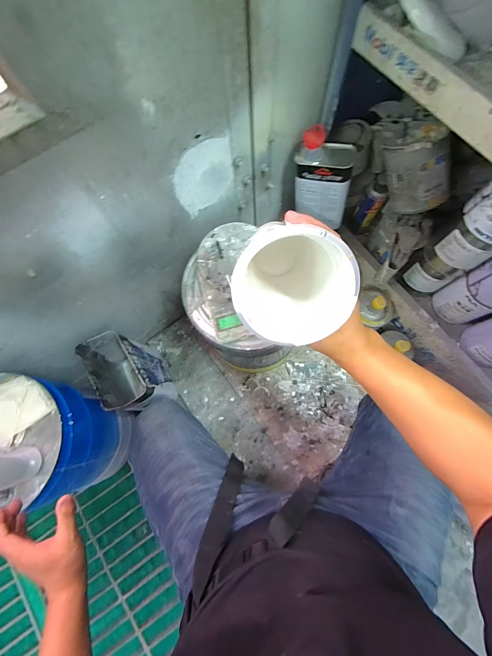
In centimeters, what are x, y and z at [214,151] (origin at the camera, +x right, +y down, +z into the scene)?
(-5.4, -30.3, 50.3)

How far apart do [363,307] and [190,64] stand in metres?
0.63

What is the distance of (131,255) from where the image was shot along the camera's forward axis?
1.949 ft

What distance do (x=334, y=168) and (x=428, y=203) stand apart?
209 millimetres

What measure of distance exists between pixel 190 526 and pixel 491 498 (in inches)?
16.98

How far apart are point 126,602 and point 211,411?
499mm

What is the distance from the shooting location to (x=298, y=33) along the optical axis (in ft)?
1.37

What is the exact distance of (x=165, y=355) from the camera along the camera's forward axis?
94.9 cm

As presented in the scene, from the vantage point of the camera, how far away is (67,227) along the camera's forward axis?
1.495ft

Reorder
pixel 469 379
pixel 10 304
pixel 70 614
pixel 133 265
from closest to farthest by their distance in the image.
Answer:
pixel 70 614, pixel 10 304, pixel 133 265, pixel 469 379

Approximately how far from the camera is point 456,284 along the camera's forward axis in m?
0.72

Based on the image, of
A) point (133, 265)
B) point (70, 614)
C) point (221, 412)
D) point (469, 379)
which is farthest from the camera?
point (221, 412)

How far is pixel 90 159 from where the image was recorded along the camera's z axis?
38.8 cm

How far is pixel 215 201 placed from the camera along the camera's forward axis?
1.989ft

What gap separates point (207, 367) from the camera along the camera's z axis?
3.058 feet

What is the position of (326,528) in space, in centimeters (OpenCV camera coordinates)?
(11.4, 28.4, 41.6)

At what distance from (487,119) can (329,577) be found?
1.900ft

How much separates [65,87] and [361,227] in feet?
2.39

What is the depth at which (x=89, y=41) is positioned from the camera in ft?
0.95

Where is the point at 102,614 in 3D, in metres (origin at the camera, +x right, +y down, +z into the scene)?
(-0.350, 0.701, 0.718)

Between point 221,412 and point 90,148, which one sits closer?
point 90,148

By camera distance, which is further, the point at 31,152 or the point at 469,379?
the point at 469,379
